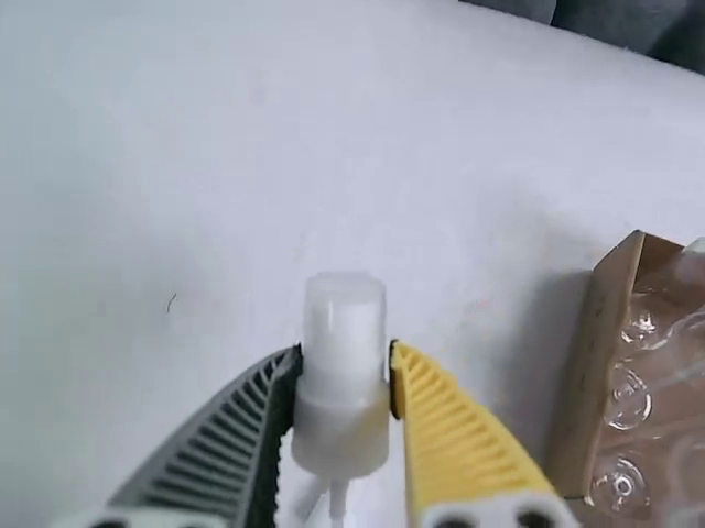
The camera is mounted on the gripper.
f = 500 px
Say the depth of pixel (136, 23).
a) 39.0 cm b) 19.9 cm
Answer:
a)
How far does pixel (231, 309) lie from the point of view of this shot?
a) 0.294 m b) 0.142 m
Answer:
a)
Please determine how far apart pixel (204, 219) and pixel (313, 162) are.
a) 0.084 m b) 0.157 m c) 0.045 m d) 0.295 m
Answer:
a)
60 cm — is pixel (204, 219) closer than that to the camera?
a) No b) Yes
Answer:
b)
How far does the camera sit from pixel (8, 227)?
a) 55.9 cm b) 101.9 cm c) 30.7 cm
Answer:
c)
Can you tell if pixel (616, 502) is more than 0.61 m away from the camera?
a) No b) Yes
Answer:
a)
